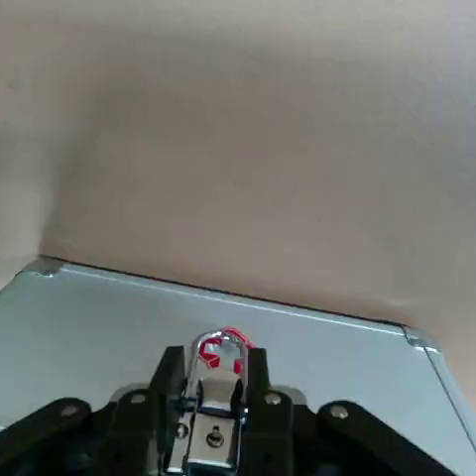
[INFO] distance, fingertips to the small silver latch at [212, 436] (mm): 26
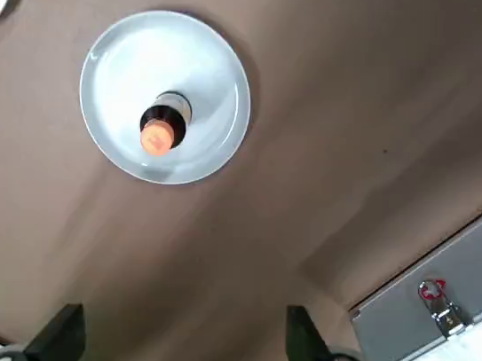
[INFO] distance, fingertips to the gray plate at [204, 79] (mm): 277
